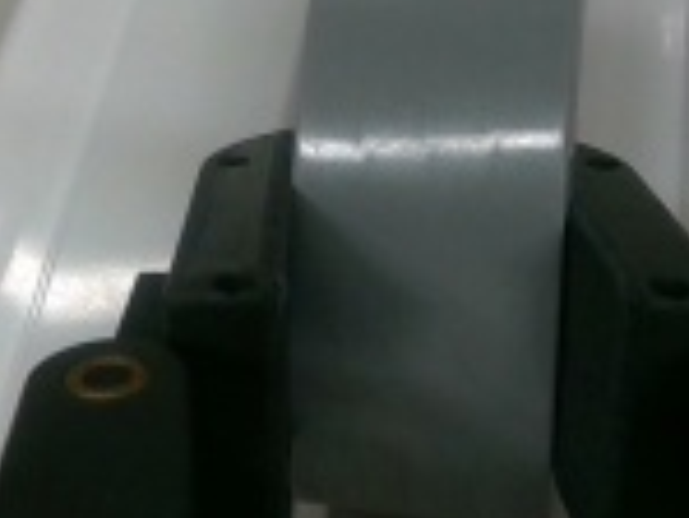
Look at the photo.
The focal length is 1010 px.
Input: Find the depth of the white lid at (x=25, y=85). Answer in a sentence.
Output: It's roughly 14.4 centimetres from the lens.
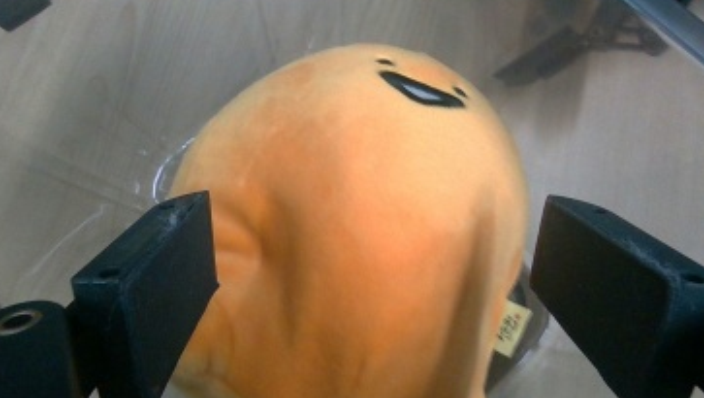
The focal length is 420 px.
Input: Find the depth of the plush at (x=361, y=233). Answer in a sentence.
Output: It's roughly 10.6 centimetres from the lens.
